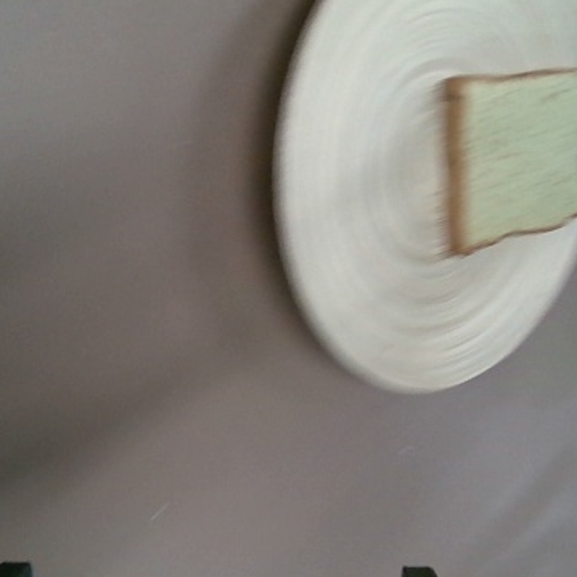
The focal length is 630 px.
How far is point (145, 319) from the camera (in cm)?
33.0
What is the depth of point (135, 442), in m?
0.345
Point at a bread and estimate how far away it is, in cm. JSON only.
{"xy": [531, 135], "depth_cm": 42.2}
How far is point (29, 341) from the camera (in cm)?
29.8
